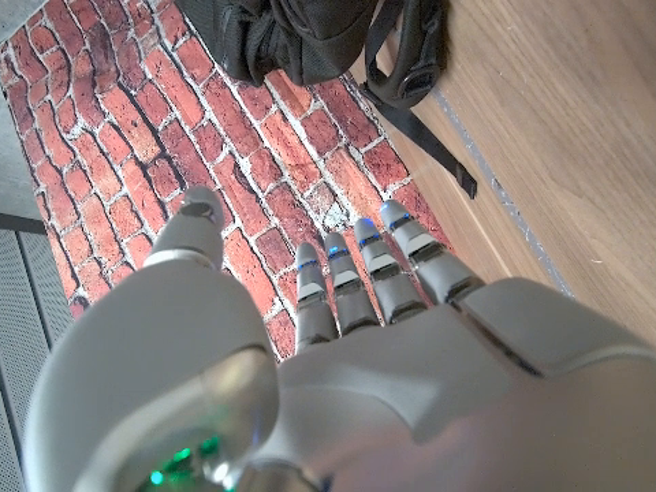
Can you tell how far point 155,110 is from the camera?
71.8 centimetres
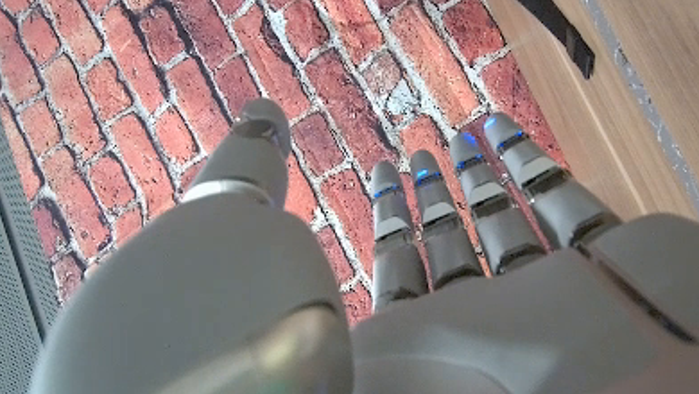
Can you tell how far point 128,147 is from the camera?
73.4 centimetres
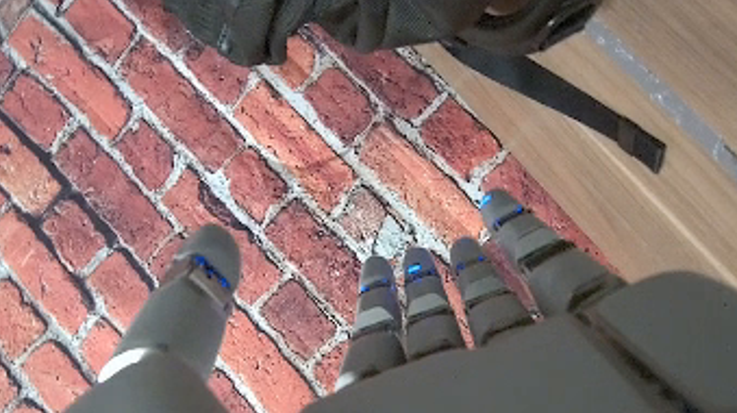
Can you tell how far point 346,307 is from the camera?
57.8 centimetres
